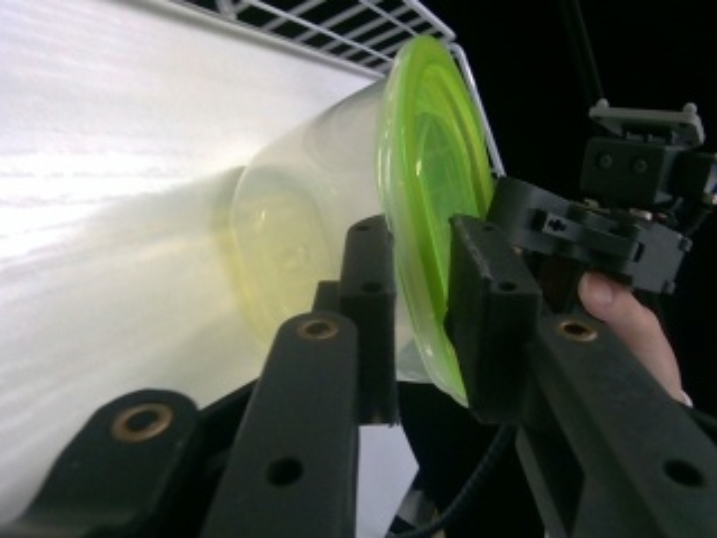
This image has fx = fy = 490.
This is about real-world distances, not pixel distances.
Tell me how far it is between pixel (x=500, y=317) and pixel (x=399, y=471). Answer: 0.574 meters
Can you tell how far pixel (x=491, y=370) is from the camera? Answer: 0.082 meters
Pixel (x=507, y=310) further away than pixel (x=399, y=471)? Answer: no
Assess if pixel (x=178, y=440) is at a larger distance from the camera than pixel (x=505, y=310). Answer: no
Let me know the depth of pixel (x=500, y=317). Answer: 0.078 meters
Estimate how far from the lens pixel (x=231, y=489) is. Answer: 0.048 meters
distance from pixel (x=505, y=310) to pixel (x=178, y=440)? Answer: 0.051 meters
